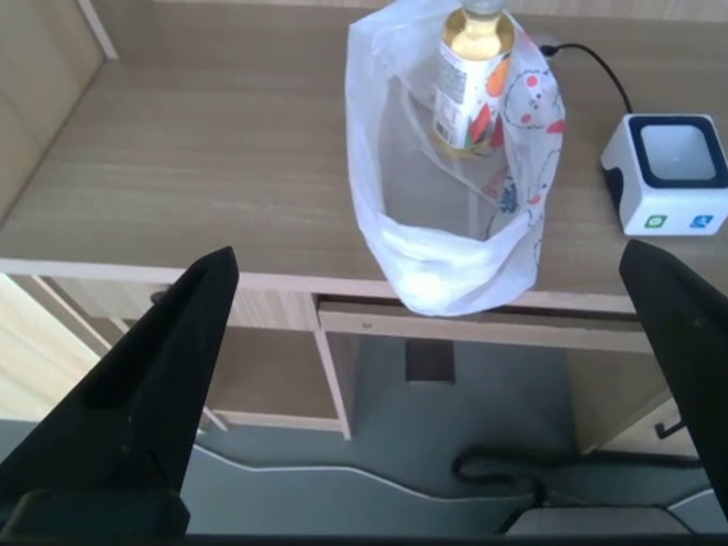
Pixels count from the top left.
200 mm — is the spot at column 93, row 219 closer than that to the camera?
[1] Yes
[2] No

2

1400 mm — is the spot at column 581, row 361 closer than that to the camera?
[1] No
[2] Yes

2

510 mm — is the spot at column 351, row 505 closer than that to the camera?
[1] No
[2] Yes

1

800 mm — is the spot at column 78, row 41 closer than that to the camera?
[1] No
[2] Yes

2

